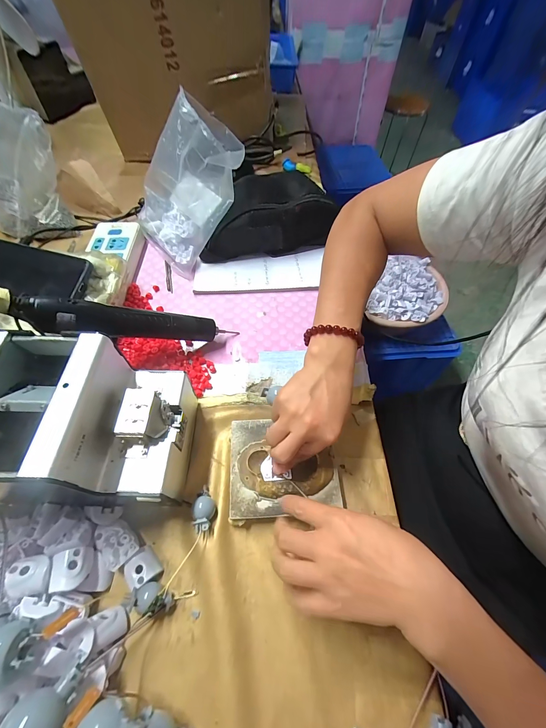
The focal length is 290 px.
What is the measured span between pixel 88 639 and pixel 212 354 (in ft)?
1.02

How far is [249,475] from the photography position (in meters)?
0.31

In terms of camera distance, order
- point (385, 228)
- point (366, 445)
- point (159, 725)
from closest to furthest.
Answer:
point (159, 725)
point (385, 228)
point (366, 445)

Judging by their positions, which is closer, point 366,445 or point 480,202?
point 480,202

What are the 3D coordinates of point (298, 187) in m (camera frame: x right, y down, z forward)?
(0.047, -0.322, 0.531)

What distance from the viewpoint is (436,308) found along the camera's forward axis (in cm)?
88.7

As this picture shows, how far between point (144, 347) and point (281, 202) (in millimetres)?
343

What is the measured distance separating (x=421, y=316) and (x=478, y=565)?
655 mm

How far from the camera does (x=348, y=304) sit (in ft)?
1.02

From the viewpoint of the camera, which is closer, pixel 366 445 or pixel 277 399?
pixel 277 399

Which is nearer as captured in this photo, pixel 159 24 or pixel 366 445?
pixel 366 445

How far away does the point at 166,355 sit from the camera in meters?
0.41

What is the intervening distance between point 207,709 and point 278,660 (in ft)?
0.22

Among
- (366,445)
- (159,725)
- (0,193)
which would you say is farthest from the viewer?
(0,193)

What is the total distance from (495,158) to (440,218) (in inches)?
2.07

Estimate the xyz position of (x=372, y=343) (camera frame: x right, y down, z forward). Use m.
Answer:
(0.319, -0.067, 0.935)

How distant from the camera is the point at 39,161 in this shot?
0.56 m

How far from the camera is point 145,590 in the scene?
0.27 metres

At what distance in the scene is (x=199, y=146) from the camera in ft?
1.44

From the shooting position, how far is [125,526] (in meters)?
0.30

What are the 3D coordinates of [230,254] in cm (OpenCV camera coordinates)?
(-7.8, -20.3, 54.2)

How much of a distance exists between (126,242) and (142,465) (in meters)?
0.44

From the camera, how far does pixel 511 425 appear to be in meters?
0.22
